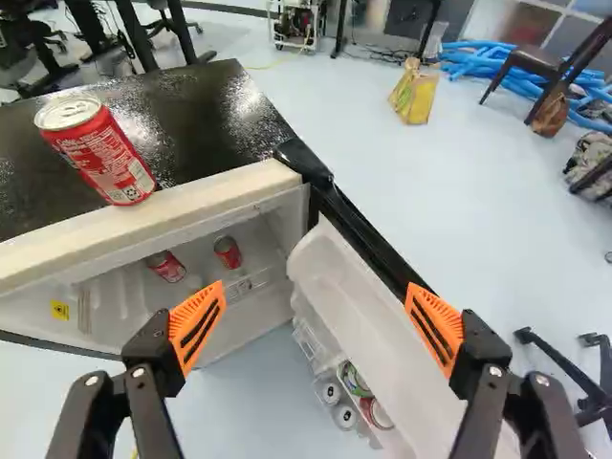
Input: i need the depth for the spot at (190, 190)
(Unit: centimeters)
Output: The spot at (190, 190) is at a depth of 29.0 centimeters.
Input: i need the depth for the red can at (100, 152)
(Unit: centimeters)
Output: The red can at (100, 152) is at a depth of 21.1 centimeters.
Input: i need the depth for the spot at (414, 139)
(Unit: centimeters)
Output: The spot at (414, 139) is at a depth of 179.3 centimeters.
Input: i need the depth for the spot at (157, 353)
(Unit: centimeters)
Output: The spot at (157, 353) is at a depth of 11.0 centimeters.
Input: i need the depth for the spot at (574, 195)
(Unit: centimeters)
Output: The spot at (574, 195) is at a depth of 157.7 centimeters.
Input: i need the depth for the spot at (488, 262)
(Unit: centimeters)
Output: The spot at (488, 262) is at a depth of 123.0 centimeters.
